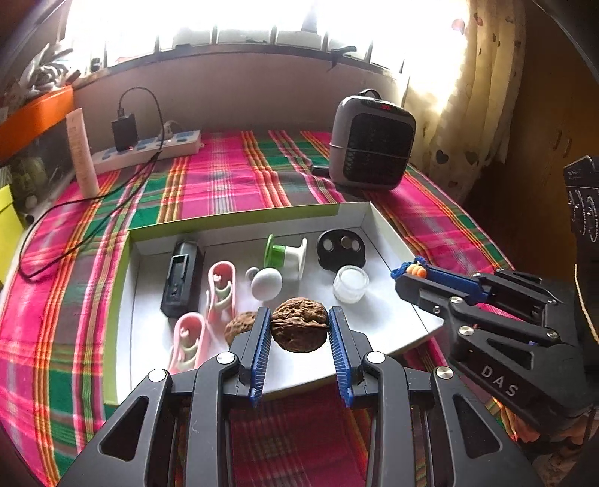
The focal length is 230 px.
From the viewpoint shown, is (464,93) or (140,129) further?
(464,93)

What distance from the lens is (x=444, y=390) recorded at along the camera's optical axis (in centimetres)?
5.5

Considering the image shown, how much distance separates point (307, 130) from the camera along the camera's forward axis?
1.731 feet

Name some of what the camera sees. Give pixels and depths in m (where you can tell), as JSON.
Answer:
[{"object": "heater", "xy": [373, 150], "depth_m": 0.271}, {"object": "black disc", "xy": [341, 249], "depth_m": 0.201}, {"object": "white knob", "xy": [266, 284], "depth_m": 0.163}, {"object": "black case", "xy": [182, 277], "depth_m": 0.152}, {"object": "clear jar", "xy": [351, 284]}, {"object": "brown walnut", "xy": [300, 324], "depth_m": 0.104}]

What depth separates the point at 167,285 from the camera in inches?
5.86

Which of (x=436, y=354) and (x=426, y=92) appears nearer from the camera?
(x=436, y=354)

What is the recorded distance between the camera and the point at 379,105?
236mm

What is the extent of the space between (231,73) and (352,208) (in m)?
0.452

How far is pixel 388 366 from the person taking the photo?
0.071 metres

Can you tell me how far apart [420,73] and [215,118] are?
1.944 feet

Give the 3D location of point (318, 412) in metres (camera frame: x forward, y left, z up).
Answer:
(0.123, -0.012, -0.101)

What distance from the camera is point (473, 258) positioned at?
0.830ft

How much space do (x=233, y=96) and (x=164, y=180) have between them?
0.303 m

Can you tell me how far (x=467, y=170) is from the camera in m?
0.634

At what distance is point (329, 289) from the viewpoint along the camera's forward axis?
19.1 cm

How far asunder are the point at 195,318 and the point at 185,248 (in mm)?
63

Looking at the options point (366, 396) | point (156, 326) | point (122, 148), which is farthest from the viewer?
point (122, 148)

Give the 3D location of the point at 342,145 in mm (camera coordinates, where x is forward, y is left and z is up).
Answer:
(269, -55, 139)
